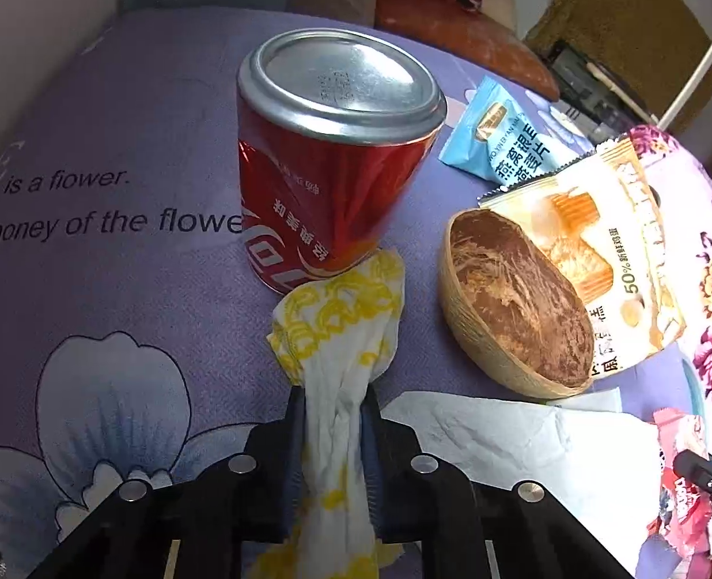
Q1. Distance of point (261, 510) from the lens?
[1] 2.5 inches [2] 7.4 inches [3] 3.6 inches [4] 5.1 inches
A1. [1]

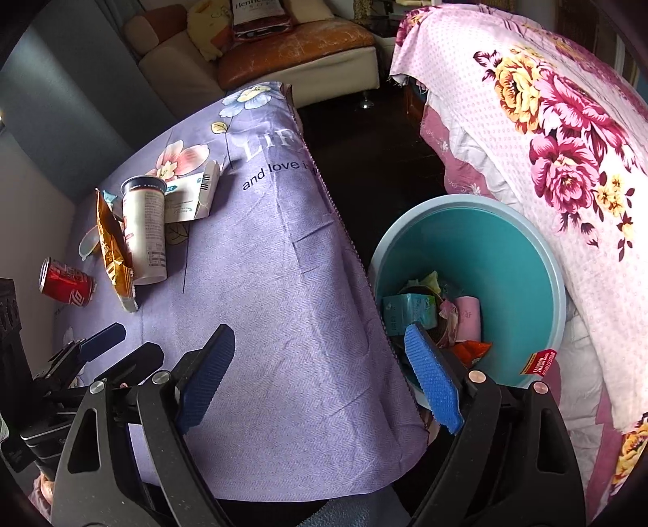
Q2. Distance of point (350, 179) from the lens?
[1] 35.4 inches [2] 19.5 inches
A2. [1]

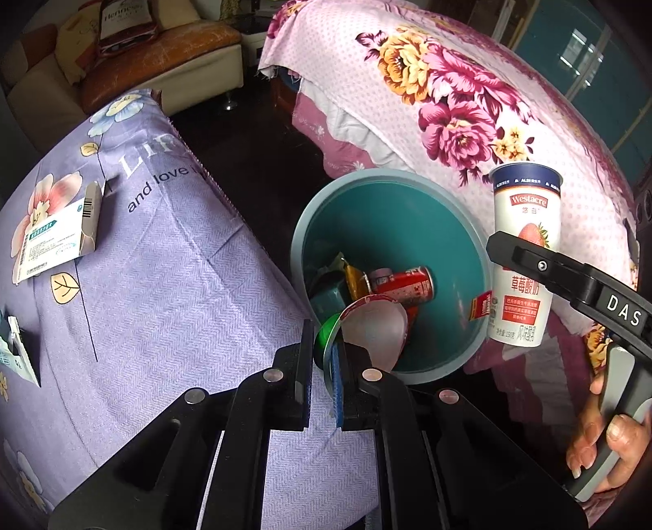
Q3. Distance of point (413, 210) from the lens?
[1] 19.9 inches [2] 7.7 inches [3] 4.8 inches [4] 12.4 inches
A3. [4]

